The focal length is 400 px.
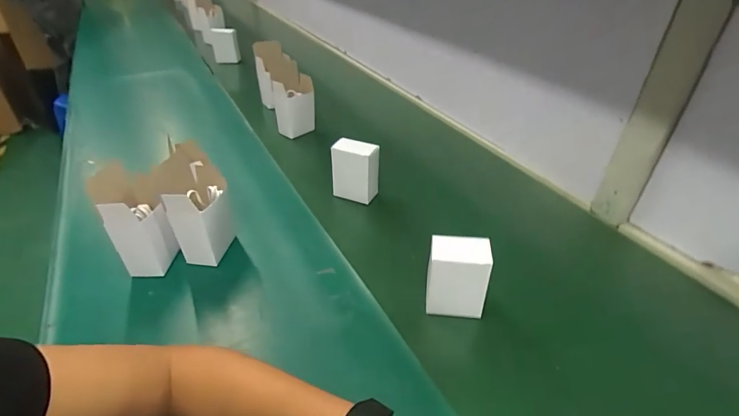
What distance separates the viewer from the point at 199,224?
0.490 m

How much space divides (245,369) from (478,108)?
1630mm

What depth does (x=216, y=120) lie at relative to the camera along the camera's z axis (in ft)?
3.661

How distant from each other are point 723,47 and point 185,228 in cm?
66.8

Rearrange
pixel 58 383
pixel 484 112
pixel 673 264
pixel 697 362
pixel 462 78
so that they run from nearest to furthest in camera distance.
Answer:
pixel 58 383, pixel 697 362, pixel 673 264, pixel 462 78, pixel 484 112

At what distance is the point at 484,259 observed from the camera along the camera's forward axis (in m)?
0.423

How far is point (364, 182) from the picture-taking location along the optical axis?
0.638 metres

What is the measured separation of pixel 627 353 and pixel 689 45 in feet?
1.243

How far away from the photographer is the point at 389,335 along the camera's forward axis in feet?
1.446

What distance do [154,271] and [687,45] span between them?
716 millimetres

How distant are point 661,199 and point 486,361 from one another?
343 mm

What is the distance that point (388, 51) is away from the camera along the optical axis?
4.849ft

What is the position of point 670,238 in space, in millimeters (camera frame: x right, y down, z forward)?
(432, 44, 574)

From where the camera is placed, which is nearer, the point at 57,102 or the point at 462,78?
the point at 462,78

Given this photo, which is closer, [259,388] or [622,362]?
[259,388]

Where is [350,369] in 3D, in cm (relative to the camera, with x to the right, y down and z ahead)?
(-2.1, 17.2, 42.7)

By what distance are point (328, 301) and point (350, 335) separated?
0.054 meters

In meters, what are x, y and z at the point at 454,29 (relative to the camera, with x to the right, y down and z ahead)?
(0.292, -0.614, 1.373)

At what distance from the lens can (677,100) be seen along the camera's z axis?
51.4 cm

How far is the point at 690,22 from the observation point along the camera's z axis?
0.471 metres

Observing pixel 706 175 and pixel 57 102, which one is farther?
pixel 57 102

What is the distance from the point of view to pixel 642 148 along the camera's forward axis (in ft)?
1.863

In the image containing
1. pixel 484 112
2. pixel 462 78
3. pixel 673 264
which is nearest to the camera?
pixel 673 264
